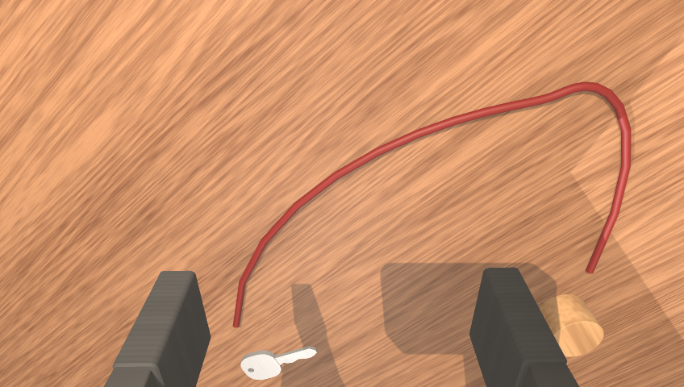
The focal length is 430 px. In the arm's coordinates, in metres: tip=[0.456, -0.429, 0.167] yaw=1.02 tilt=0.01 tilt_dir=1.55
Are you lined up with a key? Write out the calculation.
Key: pixel (271, 362)
Spot straight below the gripper: (336, 153)
Offset right in the picture ≈ -0.043 m
Offset up in the picture ≈ -0.144 m
Picture right, in the arm's axes = (cos(yaw), sin(yaw)) = (cos(1.02), sin(1.02)) = (0.523, 0.852)
Picture up, in the arm's axes = (-sin(yaw), cos(yaw)) = (-0.852, 0.523)
Move = offset right × picture right + offset up × picture up = -0.043 × (0.523, 0.852) + (-0.144) × (-0.852, 0.523) = (0.100, -0.112) m
New position = tip + move = (0.456, -0.429) + (0.100, -0.112) = (0.556, -0.541) m
Length of the move = √(0.100² + (-0.112)²) = 0.150 m
Lined up (within 0.02 m)? 0.150 ≥ 0.02, so no
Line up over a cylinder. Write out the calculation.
Cylinder: pixel (572, 324)
Spot straight below the gripper: (336, 153)
Offset right in the picture ≈ 0.126 m
Offset up in the picture ≈ -0.095 m
Picture right, in the arm's axes = (cos(yaw), sin(yaw)) = (cos(1.02), sin(1.02)) = (0.523, 0.852)
Picture up, in the arm's axes = (-sin(yaw), cos(yaw)) = (-0.852, 0.523)
Move = offset right × picture right + offset up × picture up = 0.126 × (0.523, 0.852) + (-0.095) × (-0.852, 0.523) = (0.147, 0.058) m
New position = tip + move = (0.456, -0.429) + (0.147, 0.058) = (0.603, -0.371) m
Length of the move = √(0.147² + 0.058²) = 0.158 m
Lined up to begin with (within 0.02 m)? 0.158 ≥ 0.02, so no
